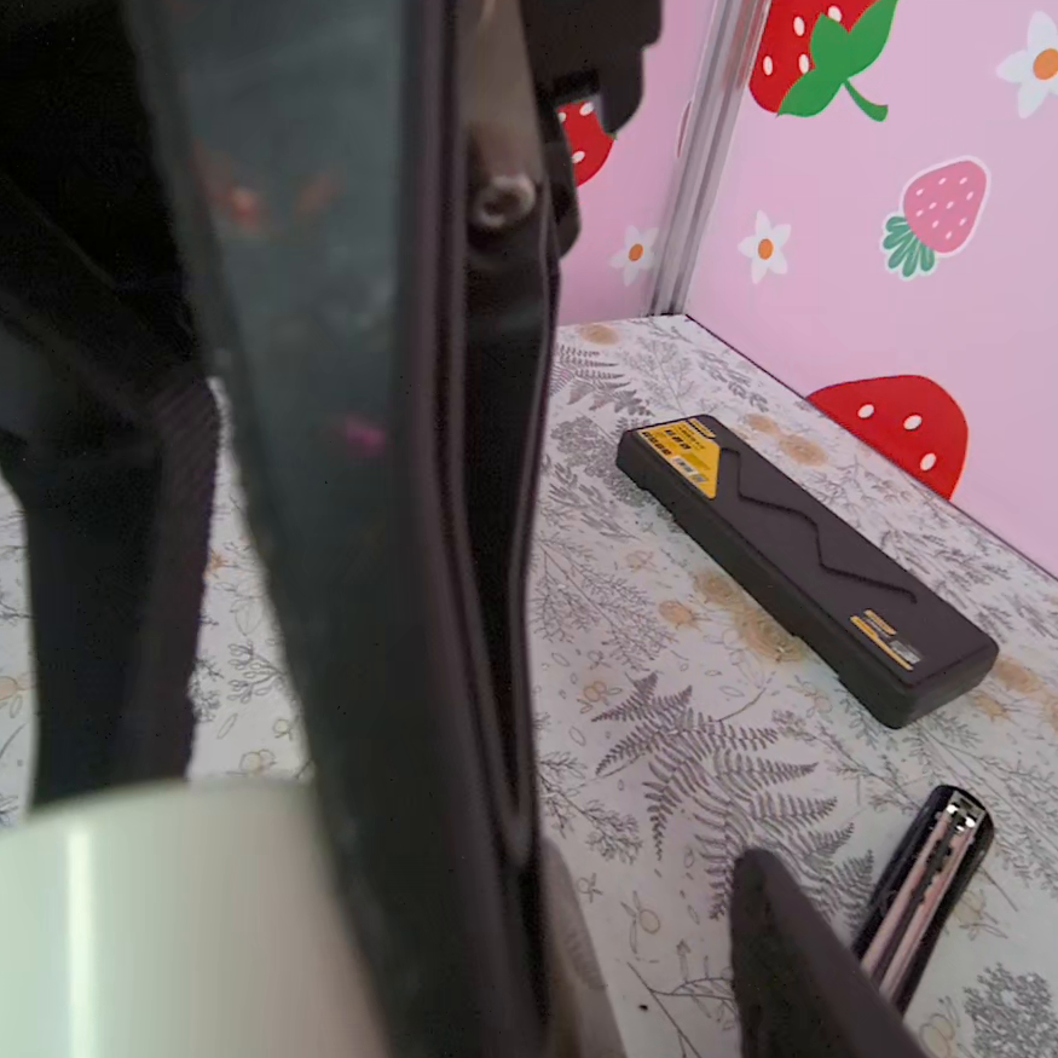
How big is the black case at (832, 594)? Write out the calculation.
Real span: about 24.6 cm
Edges: (633, 429), (956, 697)
Span in the image = sqrt((956 - 633)^2 + (697 - 429)^2) = 420 px
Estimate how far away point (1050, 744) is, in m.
0.43
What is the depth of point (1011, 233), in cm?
59.6
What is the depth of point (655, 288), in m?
0.89
